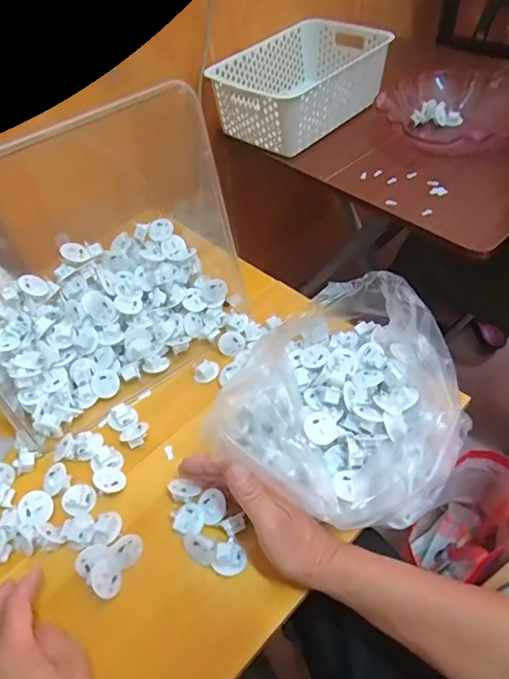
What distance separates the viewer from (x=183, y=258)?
2.051ft

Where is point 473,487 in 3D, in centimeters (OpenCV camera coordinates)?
(39.2, 26.5, 88.2)

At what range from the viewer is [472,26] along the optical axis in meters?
1.21

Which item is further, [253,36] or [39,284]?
[253,36]

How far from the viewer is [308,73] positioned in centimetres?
101.4

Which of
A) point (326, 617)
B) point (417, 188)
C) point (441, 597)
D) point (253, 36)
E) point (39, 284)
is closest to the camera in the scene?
point (441, 597)

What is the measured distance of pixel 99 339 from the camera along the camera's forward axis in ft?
1.89

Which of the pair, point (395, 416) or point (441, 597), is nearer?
point (441, 597)

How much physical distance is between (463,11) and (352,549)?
1.34m

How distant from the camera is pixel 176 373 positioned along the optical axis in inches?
24.04

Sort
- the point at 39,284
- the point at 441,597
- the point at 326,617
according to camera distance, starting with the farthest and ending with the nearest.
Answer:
the point at 39,284 > the point at 326,617 > the point at 441,597

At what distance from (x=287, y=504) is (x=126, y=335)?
29.5 cm

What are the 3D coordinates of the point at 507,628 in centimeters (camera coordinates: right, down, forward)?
(17.7, 20.2, 34.6)

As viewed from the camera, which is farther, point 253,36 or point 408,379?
point 253,36

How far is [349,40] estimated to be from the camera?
0.93 meters

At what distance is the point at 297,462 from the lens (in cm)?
46.8

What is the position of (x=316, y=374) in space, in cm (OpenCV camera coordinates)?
(6.8, 3.8, 54.0)

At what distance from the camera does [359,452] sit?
0.48 m

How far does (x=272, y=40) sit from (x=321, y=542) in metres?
0.89

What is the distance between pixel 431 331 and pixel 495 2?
1064 mm

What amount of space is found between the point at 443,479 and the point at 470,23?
4.066 feet

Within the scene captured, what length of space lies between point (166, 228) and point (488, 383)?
3.121ft

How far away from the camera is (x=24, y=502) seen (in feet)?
1.60
